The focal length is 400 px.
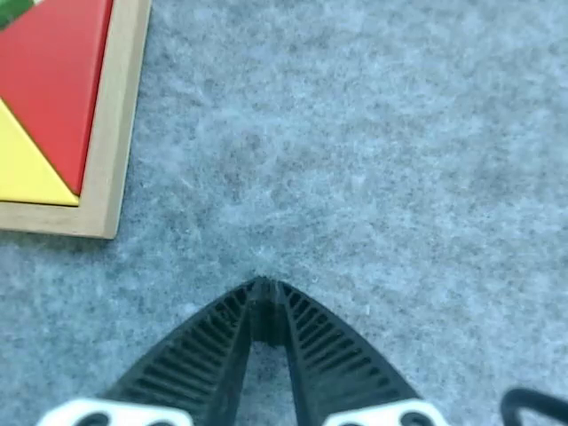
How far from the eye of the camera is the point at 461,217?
12.8cm

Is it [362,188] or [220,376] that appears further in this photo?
[362,188]

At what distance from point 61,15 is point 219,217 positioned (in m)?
0.091

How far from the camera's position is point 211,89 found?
0.142m

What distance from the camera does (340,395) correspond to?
0.267 feet

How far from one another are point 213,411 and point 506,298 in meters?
0.094

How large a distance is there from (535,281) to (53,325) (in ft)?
0.512

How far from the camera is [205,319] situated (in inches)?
4.08

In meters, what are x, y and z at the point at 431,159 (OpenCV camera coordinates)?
(0.045, -0.018, 0.131)

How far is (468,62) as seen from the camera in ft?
0.443

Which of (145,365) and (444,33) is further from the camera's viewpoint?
(444,33)

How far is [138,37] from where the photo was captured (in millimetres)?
139

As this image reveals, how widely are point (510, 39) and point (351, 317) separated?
10.7cm

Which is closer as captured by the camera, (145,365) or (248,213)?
(145,365)

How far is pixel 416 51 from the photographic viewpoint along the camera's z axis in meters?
0.137

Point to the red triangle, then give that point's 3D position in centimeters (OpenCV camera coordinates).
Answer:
[60, 93], at (-7.9, -4.1, 13.6)

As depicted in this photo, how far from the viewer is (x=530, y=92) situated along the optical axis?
0.433 ft

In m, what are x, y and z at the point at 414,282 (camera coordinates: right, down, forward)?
(0.038, 0.022, 0.126)
